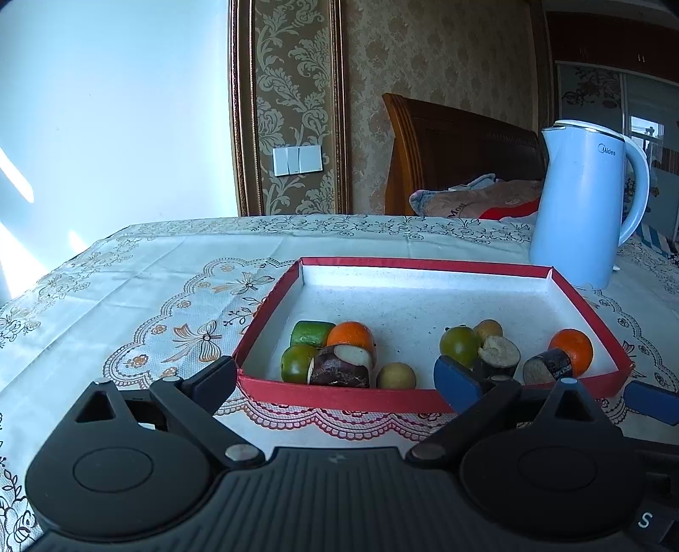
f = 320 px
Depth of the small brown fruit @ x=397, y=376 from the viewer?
about 20.5 cm
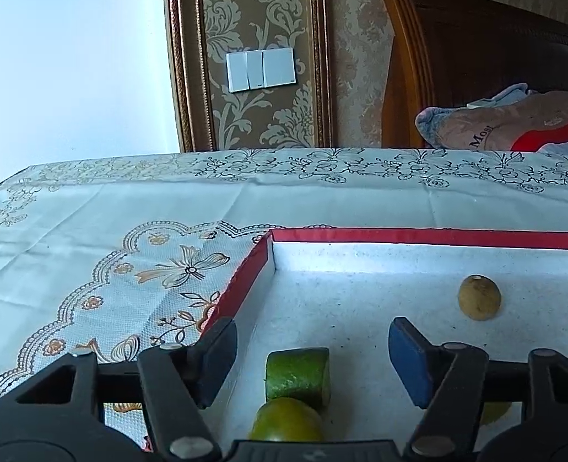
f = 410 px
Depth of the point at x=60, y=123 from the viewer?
about 77.0 cm
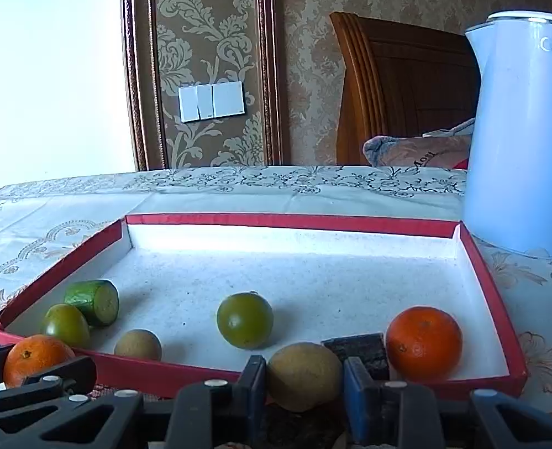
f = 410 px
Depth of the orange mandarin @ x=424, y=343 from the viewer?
about 19.3 cm
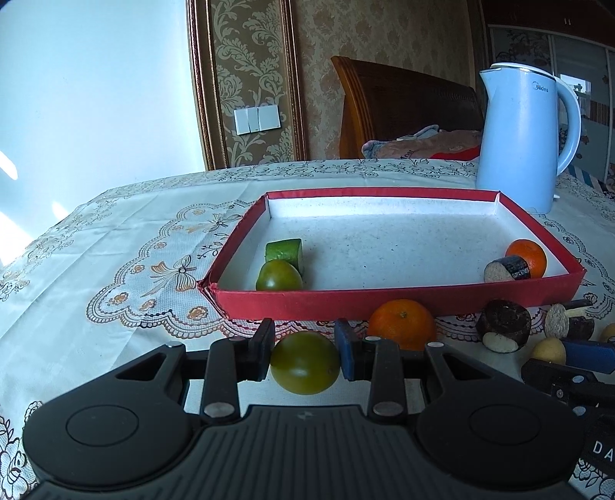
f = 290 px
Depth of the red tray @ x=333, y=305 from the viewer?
about 18.6 cm
